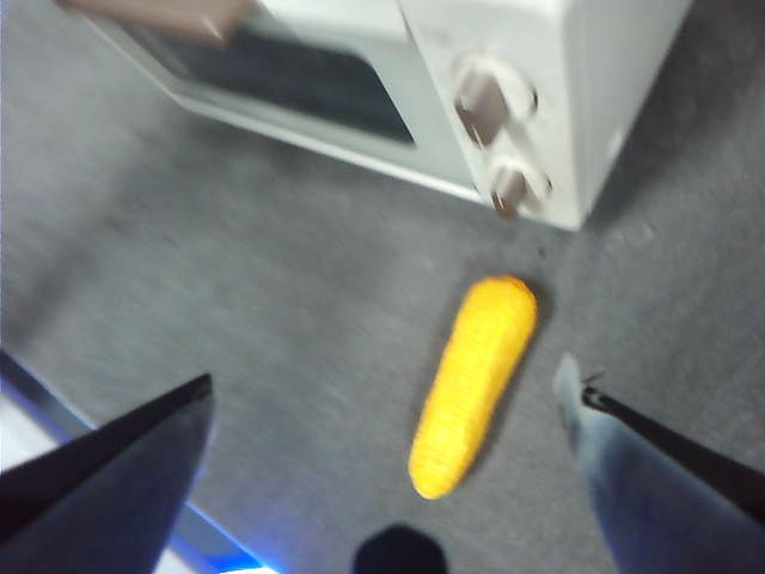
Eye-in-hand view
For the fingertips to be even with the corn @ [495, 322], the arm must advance 16.2 cm.
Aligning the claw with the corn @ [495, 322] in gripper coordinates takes 5.9 cm to the right and 5.8 cm down.
